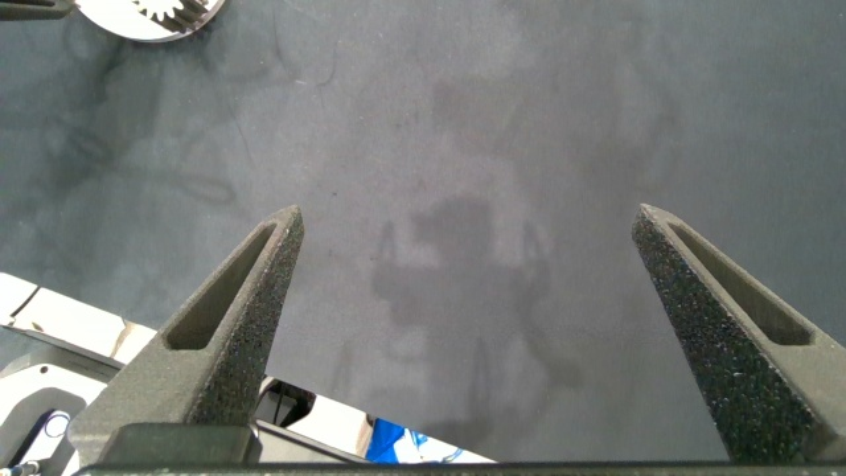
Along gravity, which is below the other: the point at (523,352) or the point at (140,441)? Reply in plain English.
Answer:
It's the point at (523,352).
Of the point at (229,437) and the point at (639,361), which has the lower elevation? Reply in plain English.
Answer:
The point at (639,361) is lower.
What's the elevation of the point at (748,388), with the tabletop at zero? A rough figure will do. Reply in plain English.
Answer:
Its height is 25 cm.
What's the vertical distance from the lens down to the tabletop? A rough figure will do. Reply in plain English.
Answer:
It's 33 cm up.
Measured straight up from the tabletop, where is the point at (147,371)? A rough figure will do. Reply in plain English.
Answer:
Its height is 26 cm.
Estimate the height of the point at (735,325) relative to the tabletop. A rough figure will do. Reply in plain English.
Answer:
Its height is 25 cm.
